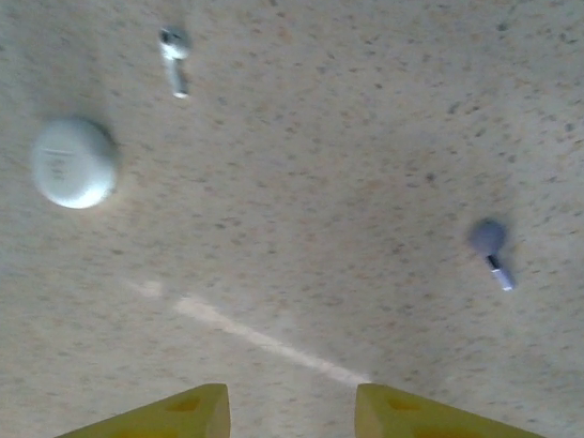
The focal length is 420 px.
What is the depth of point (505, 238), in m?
0.191
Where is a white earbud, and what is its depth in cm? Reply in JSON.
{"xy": [174, 49], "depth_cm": 20.1}
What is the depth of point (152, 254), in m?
0.245
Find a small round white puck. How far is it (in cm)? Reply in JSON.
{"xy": [73, 156], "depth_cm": 22.1}
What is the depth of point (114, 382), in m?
0.275
